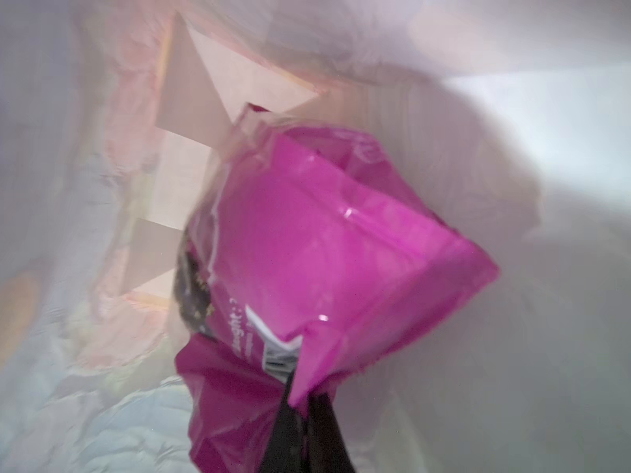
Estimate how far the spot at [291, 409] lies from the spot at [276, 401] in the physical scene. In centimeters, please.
1.3 centimetres
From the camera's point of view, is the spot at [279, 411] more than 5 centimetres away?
yes
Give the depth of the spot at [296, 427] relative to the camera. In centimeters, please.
6.9 centimetres
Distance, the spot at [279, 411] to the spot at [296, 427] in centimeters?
0.8 centimetres
